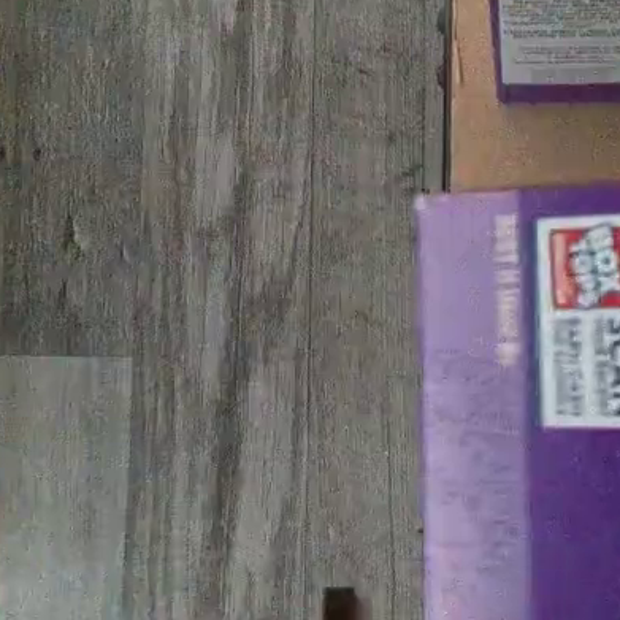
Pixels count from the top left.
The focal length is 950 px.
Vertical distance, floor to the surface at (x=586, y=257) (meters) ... 0.272
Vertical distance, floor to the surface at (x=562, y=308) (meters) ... 0.271
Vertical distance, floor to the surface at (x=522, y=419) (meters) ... 0.270
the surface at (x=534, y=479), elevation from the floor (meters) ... 0.269
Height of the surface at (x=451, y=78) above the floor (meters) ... 0.066
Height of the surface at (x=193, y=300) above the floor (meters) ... 0.000
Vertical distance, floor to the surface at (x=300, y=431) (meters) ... 0.000
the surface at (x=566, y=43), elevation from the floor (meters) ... 0.130
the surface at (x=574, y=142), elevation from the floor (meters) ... 0.071
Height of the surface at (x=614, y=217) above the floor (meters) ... 0.272
